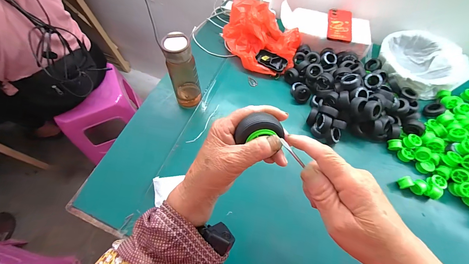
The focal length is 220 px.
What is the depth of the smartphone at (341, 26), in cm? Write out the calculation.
Edges: (339, 9), (339, 41)
Actual size across the line of sight ≈ 10.8 cm
Size in the image = 41 - 9 = 32 px
Depth = focal length × actual size / size in the image = 220 × 10.8 / 32 = 74.2 cm
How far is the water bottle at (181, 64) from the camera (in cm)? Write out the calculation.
Edges: (172, 31), (193, 107)
Actual size across the line of sight ≈ 21.2 cm
Size in the image = √((193 - 172)² + (107 - 31)²) = 79 px
Depth = focal length × actual size / size in the image = 220 × 21.2 / 79 = 59.0 cm
